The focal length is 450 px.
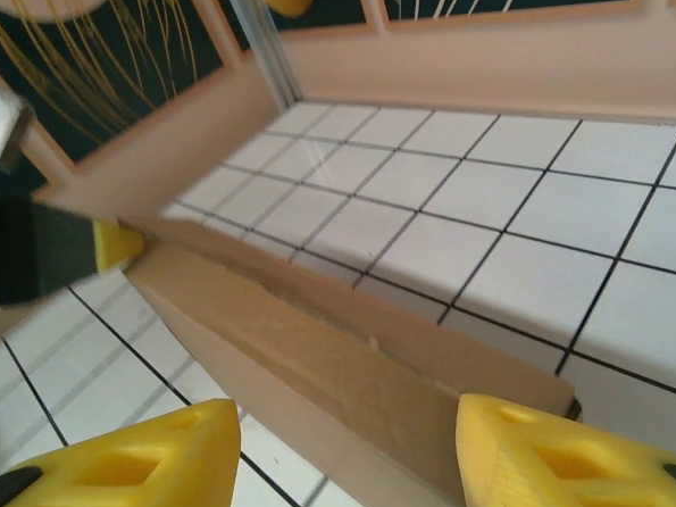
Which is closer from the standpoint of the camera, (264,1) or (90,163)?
(90,163)

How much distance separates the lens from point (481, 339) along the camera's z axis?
35.9cm

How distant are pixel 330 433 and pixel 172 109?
692mm

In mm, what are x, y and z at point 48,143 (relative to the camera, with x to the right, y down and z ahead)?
(-414, -157, 635)

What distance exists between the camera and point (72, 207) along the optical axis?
26.54 inches

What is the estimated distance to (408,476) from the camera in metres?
0.152

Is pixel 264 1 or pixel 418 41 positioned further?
pixel 264 1

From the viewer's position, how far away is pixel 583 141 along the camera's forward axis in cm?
48.9

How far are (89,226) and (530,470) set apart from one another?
28.3 cm

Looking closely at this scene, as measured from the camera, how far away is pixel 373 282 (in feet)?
1.459

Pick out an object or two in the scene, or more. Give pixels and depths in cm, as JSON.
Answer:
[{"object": "paper box", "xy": [349, 370], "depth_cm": 18.5}]

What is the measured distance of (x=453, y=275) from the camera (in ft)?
1.365

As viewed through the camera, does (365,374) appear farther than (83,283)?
No

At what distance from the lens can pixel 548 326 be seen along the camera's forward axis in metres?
0.347

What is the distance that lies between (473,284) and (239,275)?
232 millimetres

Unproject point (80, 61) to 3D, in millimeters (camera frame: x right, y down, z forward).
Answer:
(-372, -276, 640)

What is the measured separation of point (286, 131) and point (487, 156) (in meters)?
0.370

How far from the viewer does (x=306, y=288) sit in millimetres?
234
